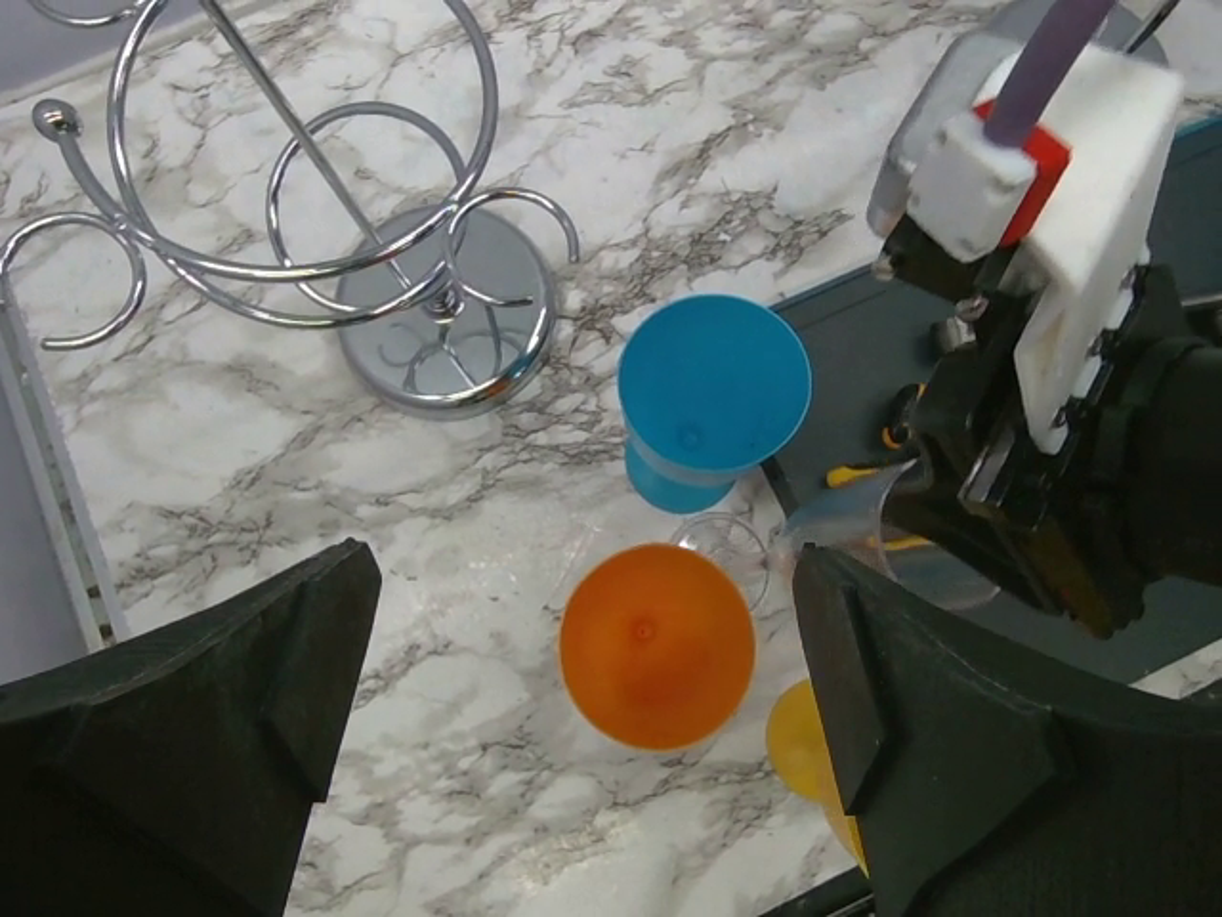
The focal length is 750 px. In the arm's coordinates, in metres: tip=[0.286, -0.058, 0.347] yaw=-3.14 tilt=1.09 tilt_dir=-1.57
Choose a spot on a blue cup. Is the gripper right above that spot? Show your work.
Blue cup: pixel (715, 371)
Where the gripper would land: (597, 601)
Gap right in the image ≈ 0.054 m
Gap up in the image ≈ 0.105 m
Image right, in the arm's axes = (cos(yaw), sin(yaw)) = (cos(-3.14), sin(-3.14)) = (-1.000, -0.002)
Image up, in the arm's axes = (-sin(yaw), cos(yaw)) = (0.002, -1.000)
Move = gap right × image right + gap up × image up = 0.054 × (-1.000, -0.002) + 0.105 × (0.002, -1.000) = (-0.054, -0.105) m
Goal = tip + move = (0.286, -0.058) + (-0.054, -0.105) = (0.232, -0.163) m
Length of the move = √((-0.054)² + (-0.105)²) = 0.118 m
Lined up (within 0.02 m)? 0.118 ≥ 0.02, so no
